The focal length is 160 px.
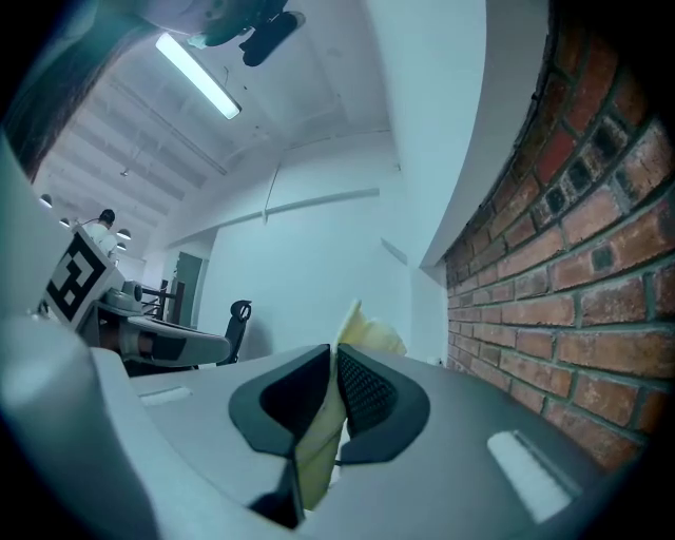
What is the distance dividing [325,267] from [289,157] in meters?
1.698

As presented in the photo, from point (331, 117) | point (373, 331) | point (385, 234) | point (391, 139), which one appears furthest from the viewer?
point (331, 117)

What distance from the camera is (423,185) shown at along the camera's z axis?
562 millimetres

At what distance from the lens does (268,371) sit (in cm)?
6.1

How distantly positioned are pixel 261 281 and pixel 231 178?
7.365 feet

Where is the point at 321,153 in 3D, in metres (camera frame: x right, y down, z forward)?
(-0.173, -1.338, 1.664)

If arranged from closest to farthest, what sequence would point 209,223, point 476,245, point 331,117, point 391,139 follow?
point 476,245 < point 391,139 < point 331,117 < point 209,223

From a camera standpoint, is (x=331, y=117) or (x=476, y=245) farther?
(x=331, y=117)

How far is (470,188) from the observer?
279 mm

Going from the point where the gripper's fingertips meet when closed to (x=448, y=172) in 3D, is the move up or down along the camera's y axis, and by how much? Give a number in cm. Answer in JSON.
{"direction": "up", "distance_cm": 27.7}

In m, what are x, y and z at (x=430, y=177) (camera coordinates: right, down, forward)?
(0.320, -0.295, 0.447)

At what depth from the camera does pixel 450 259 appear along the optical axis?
714 millimetres

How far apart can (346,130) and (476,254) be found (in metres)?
2.093

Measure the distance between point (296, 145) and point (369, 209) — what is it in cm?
167.8

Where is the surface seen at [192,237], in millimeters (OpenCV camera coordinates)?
(-2716, -522, 2385)

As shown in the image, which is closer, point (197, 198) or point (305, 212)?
point (305, 212)

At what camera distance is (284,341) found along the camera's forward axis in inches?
45.86

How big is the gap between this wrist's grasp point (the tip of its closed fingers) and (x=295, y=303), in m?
1.195

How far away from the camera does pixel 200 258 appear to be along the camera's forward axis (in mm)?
3190

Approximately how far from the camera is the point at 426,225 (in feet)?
1.948

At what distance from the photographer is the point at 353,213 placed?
131.1cm

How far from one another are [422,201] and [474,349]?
621 millimetres

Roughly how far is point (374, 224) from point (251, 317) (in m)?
1.381

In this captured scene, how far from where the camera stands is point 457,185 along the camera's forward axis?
0.280 m

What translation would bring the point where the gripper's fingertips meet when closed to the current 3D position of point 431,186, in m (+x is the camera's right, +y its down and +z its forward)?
(0.331, -0.320, 0.348)

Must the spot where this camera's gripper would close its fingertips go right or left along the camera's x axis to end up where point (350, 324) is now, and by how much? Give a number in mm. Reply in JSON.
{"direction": "right", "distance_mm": 19}

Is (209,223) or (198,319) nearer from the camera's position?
(198,319)
